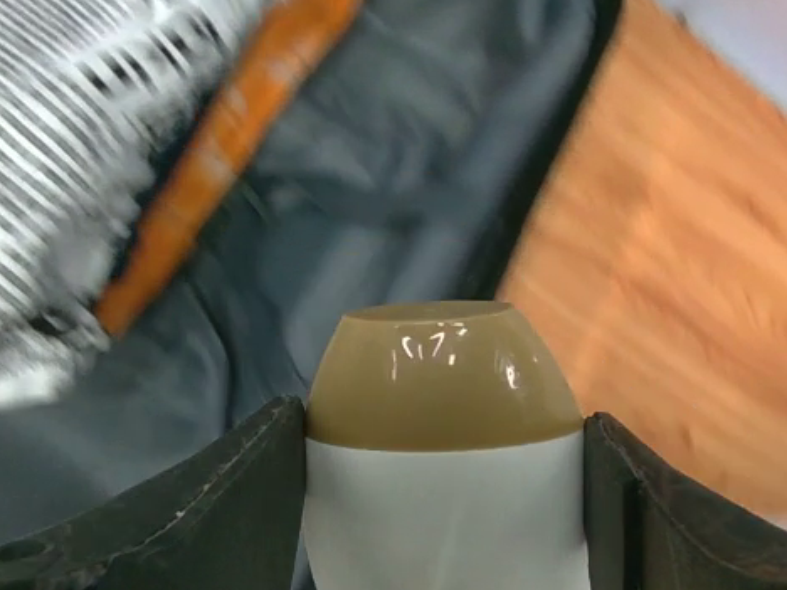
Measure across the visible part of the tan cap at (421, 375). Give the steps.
Actual size ≈ 4.6 cm
Edge pixels: (316, 375), (562, 375)
Apparent size = 562 − 316 = 246 px
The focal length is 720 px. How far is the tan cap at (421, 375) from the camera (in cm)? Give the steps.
Distance from the camera = focal length × actual size ÷ apparent size = 720 × 4.6 ÷ 246 = 13.5 cm
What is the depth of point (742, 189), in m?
0.502
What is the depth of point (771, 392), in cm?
48.1
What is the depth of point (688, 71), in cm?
50.0
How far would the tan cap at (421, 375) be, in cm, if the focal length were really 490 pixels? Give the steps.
Distance from the camera = focal length × actual size ÷ apparent size = 490 × 4.6 ÷ 246 = 9.2 cm
